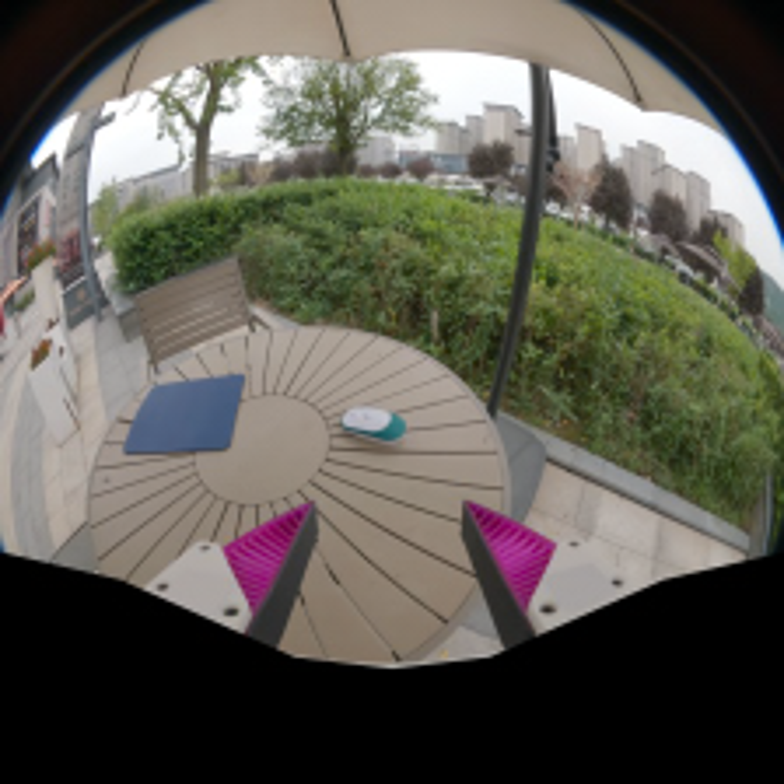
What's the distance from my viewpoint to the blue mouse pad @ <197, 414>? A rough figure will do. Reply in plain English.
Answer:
19 inches, roughly.
